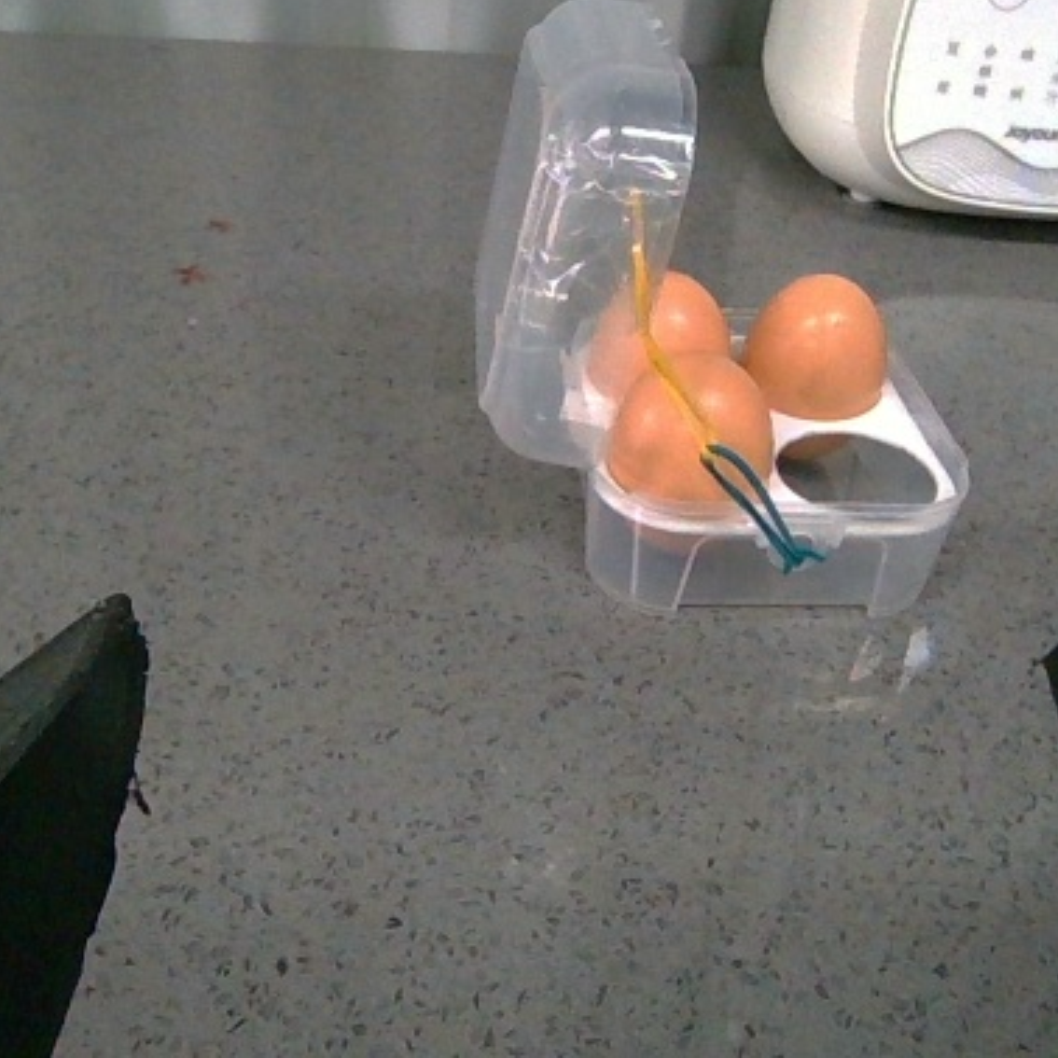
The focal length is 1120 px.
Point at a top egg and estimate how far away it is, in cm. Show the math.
Position in the image: (815, 351)
Opposite edges: (745, 347), (885, 347)
Size in pixels = 885 - 745 = 140 px
True size ≈ 3.9 cm
Depth = focal length · true size / size in pixels = 1120 · 3.9 / 140 = 31.2 cm
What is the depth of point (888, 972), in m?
0.210
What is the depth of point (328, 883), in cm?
22.1
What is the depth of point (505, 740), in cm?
25.3
